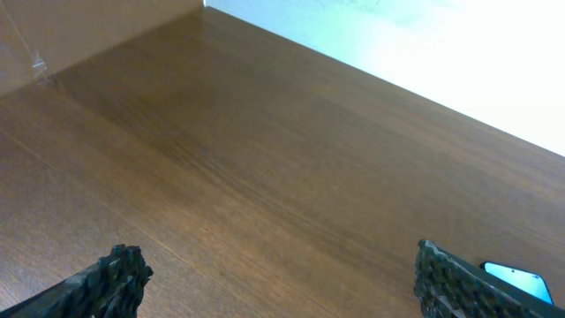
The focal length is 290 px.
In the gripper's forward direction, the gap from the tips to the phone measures 177 mm.
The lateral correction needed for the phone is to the right.
